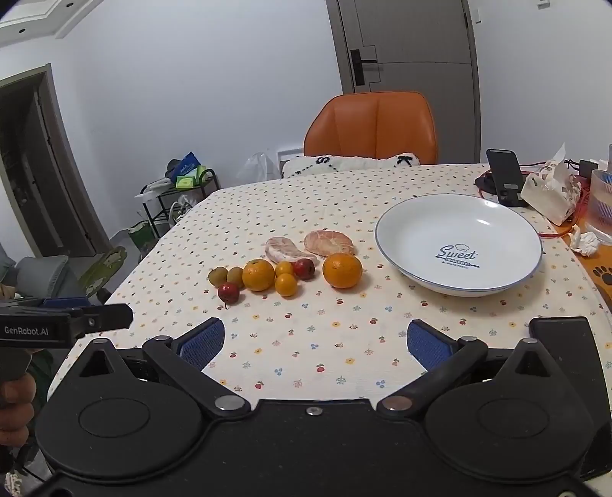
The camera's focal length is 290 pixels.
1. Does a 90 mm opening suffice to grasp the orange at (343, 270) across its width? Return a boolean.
True
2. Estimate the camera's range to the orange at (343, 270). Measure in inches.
11.7 in
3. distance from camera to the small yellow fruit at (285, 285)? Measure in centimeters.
31.1 cm
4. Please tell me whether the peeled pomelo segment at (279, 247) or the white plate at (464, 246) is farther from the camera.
The peeled pomelo segment
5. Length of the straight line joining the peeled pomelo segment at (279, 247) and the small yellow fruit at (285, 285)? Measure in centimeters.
8.0 cm
